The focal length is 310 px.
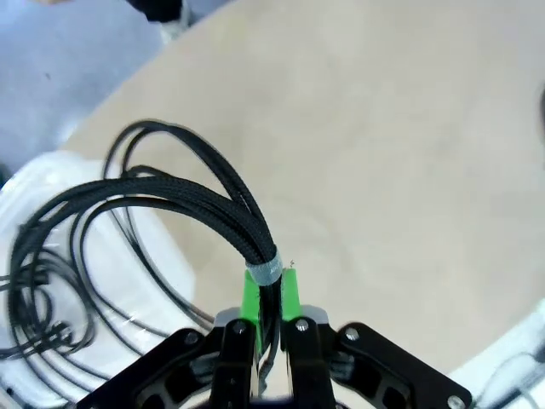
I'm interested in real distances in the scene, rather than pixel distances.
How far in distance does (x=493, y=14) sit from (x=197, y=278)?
1.585ft

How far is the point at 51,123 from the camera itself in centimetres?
109.6

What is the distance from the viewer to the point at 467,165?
30.4 centimetres

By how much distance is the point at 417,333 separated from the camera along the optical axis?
0.369m

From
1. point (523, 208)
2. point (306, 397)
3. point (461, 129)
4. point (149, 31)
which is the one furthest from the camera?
point (149, 31)

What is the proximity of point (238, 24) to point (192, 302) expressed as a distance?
0.310 metres

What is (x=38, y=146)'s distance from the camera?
1.128 m

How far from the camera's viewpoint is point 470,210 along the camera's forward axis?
0.320 m

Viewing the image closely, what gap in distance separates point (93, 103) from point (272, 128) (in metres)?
1.138

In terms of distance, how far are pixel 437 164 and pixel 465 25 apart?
171mm

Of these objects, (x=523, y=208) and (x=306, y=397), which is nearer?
(x=306, y=397)

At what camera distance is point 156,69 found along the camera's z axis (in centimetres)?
27.3

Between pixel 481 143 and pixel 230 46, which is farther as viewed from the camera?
pixel 481 143

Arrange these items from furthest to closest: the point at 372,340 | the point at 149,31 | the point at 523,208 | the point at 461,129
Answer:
the point at 149,31 → the point at 523,208 → the point at 461,129 → the point at 372,340

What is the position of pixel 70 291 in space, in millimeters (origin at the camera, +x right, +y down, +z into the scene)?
(-261, 106, 330)

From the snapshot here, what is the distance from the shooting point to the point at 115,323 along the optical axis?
349mm

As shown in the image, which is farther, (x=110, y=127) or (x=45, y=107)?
(x=45, y=107)

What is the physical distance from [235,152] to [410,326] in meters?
0.313

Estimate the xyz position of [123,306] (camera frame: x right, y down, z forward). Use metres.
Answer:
(-0.183, 0.119, 0.339)

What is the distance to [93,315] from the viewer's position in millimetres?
337

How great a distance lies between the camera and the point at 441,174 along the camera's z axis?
307 millimetres

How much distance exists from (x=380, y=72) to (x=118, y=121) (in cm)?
27.3

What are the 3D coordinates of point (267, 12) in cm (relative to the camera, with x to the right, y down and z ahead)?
(-0.4, -19.3, 25.9)
